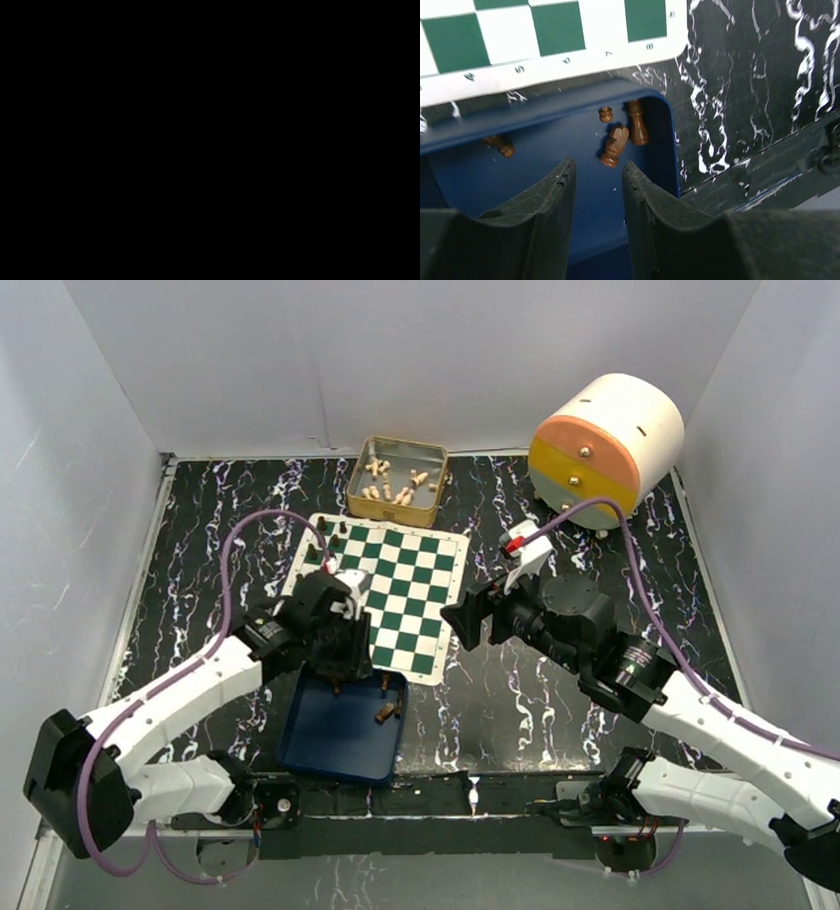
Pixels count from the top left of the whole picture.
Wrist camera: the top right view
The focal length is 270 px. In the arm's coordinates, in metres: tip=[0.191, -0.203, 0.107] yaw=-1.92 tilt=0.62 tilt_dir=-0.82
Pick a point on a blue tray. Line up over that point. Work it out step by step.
Blue tray: pixel (466, 161)
Going straight down, the gripper lands at: (565, 119)
Error right in the image ≈ -0.081 m
Error up in the image ≈ -0.028 m
Image right, in the arm's axes = (cos(yaw), sin(yaw)) = (cos(-1.92), sin(-1.92)) = (-0.342, -0.940)
Image up, in the arm's axes = (-sin(yaw), cos(yaw)) = (0.940, -0.342)
Move = error right × image right + error up × image up = -0.081 × (-0.342, -0.940) + (-0.028) × (0.940, -0.342) = (0.001, 0.086) m
New position = tip + move = (0.191, -0.203) + (0.001, 0.086) = (0.192, -0.117) m
Length of the move = √(0.001² + 0.086²) = 0.086 m
Already lined up (within 0.02 m)? 0.086 ≥ 0.02, so no
